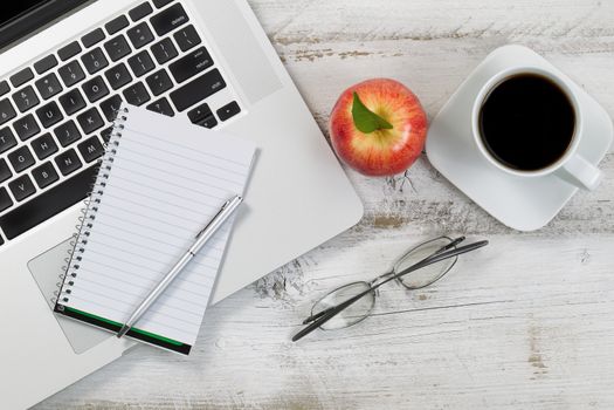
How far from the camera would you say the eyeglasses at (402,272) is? about 73.3 centimeters
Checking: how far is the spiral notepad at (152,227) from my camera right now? about 69.9 centimeters
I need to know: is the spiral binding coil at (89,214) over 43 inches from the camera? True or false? false
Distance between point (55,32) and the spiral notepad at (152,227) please about 15.3 centimeters
